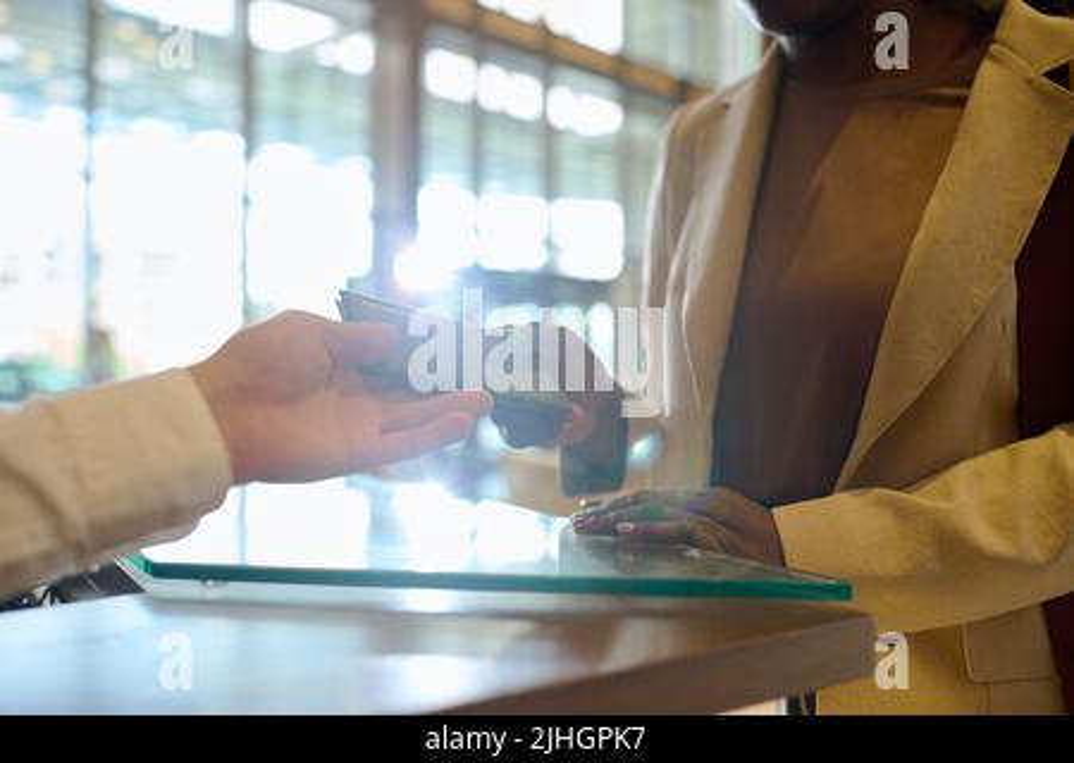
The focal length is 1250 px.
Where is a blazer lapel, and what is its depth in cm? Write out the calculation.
Location: (724, 227)
Edge pixels: (700, 423), (772, 46)
Size in the image = sqrt((772 - 700)**2 + (423 - 46)**2) = 384 px
True size ~ 34.0 cm
Depth = focal length * true size / size in the image = 1250 * 34.0 / 384 = 110.7 cm
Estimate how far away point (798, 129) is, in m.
1.121
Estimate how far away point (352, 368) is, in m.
0.733
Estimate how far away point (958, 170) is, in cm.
94.0
